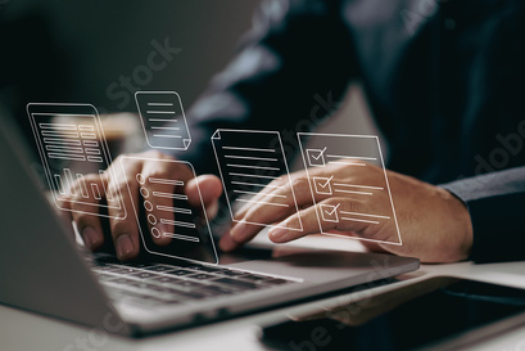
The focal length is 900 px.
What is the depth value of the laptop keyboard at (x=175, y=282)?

Relative to the camera, the laptop keyboard at (x=175, y=282) sits at a depth of 0.516 meters.

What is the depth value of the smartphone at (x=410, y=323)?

Relative to the camera, the smartphone at (x=410, y=323) sits at a depth of 0.458 meters.

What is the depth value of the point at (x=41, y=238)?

Relative to the camera, the point at (x=41, y=238) sits at a depth of 0.464 meters.

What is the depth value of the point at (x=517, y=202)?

Relative to the camera, the point at (x=517, y=202) sits at a depth of 0.674 meters.

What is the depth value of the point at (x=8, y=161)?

Relative to the camera, the point at (x=8, y=161) sits at a depth of 0.460 meters.

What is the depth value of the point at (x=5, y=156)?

Relative to the camera, the point at (x=5, y=156) sits at a depth of 0.460 meters.

